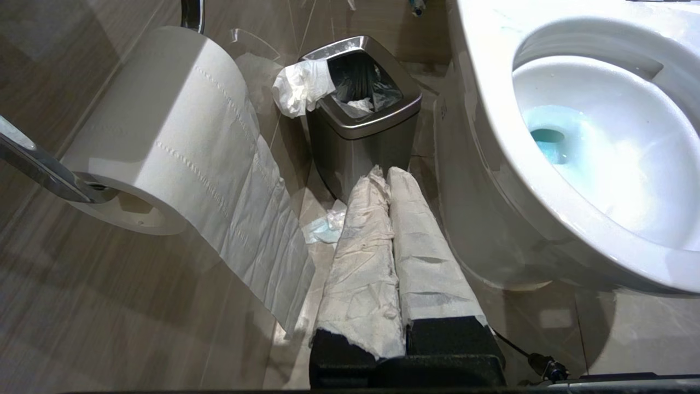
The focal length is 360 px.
Between the toilet paper roll located at [164, 132] and the steel waste bin located at [361, 117], which is further from where the shot was taken? Format: JSON
Answer: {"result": "steel waste bin"}
Hey, which is nearer the camera, the spot at [652, 88] or the spot at [13, 221]? Format: JSON
Answer: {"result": "spot at [13, 221]"}
How much distance separates the camera from the spot at [139, 94]? Answer in centimetres. Format: JSON
Answer: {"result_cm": 17.8}
Work out how far the spot at [398, 140] is from the camera's viewpoint. Answer in centimetres. Format: JSON
Answer: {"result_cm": 69.5}
Find the depth of the spot at [572, 203]. Answer in centimetres. Format: JSON
Answer: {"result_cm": 37.7}
